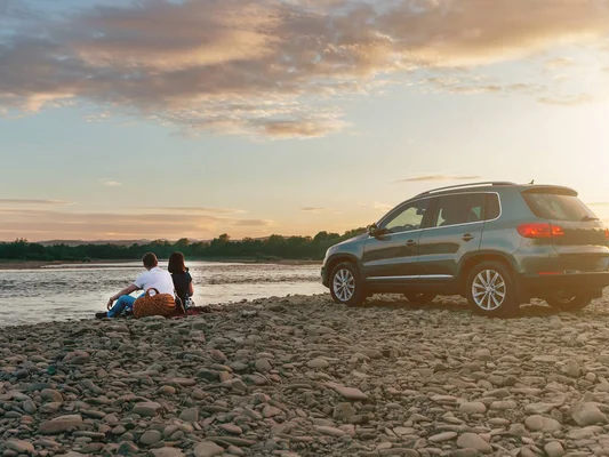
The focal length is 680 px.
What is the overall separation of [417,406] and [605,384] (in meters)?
2.19

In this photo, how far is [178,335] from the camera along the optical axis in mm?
9653

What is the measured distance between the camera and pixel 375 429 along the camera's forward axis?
6201 millimetres

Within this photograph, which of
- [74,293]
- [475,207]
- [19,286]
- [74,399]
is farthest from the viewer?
[19,286]

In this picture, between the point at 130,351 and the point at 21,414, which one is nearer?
the point at 21,414

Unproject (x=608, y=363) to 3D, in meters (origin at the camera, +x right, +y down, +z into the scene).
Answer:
(3.68, 1.64, 8.19)

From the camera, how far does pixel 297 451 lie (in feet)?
18.5

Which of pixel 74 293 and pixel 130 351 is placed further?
pixel 74 293

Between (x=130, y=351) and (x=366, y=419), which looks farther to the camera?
(x=130, y=351)

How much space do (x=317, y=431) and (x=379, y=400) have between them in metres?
1.05

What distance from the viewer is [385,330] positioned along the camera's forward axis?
10497 mm

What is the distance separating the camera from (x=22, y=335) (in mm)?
11590

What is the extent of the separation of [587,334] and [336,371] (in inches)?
170

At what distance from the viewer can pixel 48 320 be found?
1727 cm

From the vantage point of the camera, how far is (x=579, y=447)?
571 cm

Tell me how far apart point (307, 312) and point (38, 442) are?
773 centimetres

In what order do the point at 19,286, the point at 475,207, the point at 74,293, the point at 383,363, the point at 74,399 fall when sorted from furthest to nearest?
1. the point at 19,286
2. the point at 74,293
3. the point at 475,207
4. the point at 383,363
5. the point at 74,399

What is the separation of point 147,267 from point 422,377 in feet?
25.8

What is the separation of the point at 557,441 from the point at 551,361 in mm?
2621

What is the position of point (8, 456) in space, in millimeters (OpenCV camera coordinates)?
(-2412, 1858, 5522)

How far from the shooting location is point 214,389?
23.3 feet

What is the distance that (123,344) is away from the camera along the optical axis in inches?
363

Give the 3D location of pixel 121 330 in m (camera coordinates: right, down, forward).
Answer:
(-2.91, 1.63, 10.77)
